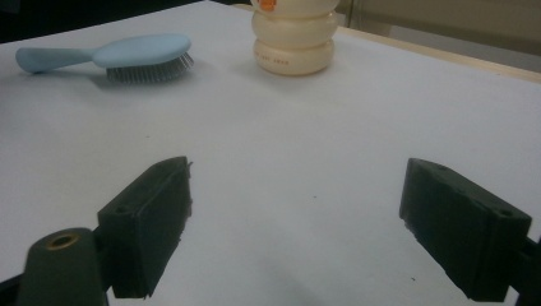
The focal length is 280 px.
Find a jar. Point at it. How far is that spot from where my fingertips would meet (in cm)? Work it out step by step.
Where the fingertips would meet: pixel (292, 169), depth ≈ 11.2 cm
Jar: pixel (294, 40), depth ≈ 30.6 cm
Forward = object depth − fingertip depth = 30.6 − 11.2 = 19.4 cm
Right of the fingertips ≈ 1.8 cm
Down from the fingertips ≈ -13.1 cm
Distance = √(forward² + right² + down²) = √(19.4² + 1.8² + (-13.1)²) = 23.5 cm
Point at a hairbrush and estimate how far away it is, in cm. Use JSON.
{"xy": [111, 56], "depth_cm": 31.2}
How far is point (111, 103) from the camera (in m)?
0.298
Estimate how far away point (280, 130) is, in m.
0.255
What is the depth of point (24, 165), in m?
0.227
